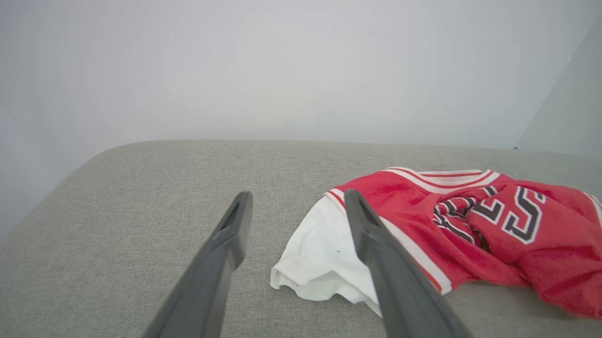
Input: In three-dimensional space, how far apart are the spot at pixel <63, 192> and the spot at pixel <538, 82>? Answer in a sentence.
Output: The straight-line distance between the spot at pixel <63, 192> and the spot at pixel <538, 82> is 1.008 m.
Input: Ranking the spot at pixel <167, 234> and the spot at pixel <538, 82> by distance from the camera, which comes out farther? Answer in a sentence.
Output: When the spot at pixel <167, 234> and the spot at pixel <538, 82> are compared by camera distance, the farther is the spot at pixel <538, 82>.
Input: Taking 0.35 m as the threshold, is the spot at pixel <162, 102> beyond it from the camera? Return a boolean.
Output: true
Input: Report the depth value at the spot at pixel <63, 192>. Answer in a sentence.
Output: The camera sees the spot at pixel <63, 192> at a depth of 0.296 m.
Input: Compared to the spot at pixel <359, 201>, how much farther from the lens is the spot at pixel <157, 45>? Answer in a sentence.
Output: From the viewpoint, the spot at pixel <157, 45> is farther than the spot at pixel <359, 201> by approximately 0.344 m.
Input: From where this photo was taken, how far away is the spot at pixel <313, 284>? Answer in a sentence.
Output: The camera sees the spot at pixel <313, 284> at a depth of 0.188 m.
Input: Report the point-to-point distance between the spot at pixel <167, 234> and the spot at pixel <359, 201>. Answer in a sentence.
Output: The spot at pixel <167, 234> and the spot at pixel <359, 201> are 0.226 m apart.
